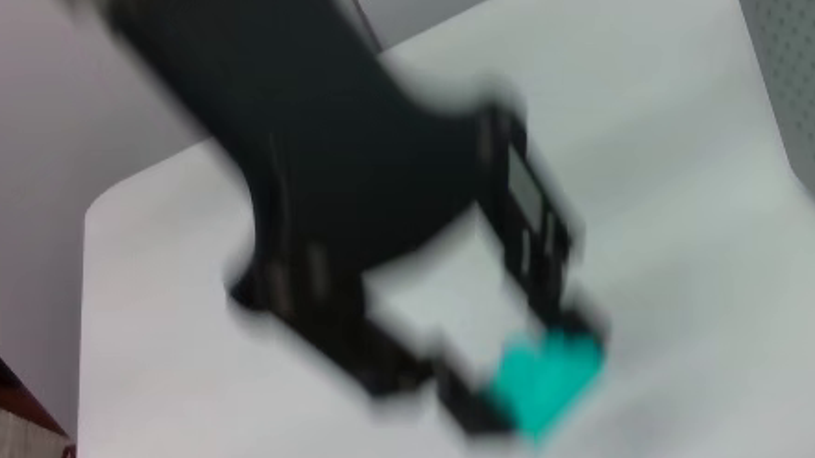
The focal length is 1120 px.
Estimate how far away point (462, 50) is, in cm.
71.3
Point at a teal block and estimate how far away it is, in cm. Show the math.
Position in the image: (540, 379)
Opposite edges: (508, 412), (576, 337)
Size in the image = √((576 - 508)² + (412 - 337)²) = 101 px
Real size ≈ 3.2 cm
Depth = focal length × real size / size in the image = 1120 × 3.2 / 101 = 35.5 cm
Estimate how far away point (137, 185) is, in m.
0.733
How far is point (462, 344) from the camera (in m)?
0.484
